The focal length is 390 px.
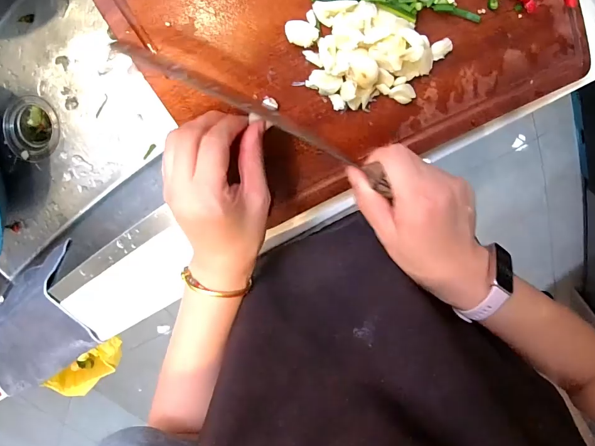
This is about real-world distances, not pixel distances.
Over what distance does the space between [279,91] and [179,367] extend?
250mm

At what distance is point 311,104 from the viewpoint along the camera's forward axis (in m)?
0.30

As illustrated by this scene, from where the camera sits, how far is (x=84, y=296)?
437 millimetres

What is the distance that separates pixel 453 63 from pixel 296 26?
0.451ft

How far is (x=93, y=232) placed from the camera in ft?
1.85

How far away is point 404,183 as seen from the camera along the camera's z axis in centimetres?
24.5

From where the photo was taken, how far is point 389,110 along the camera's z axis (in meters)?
0.31

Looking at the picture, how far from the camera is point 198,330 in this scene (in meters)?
0.31

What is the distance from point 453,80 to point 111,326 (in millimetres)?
482

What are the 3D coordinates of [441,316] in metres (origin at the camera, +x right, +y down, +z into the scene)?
(0.113, 0.072, 0.281)

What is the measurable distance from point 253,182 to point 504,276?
0.662 ft

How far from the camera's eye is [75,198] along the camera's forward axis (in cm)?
56.0

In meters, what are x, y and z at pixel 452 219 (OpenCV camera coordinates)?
(0.105, -0.004, 0.250)

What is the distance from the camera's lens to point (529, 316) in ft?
0.88

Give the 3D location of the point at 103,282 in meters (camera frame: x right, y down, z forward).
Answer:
(-0.249, 0.073, 0.448)

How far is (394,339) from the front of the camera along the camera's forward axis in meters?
0.27
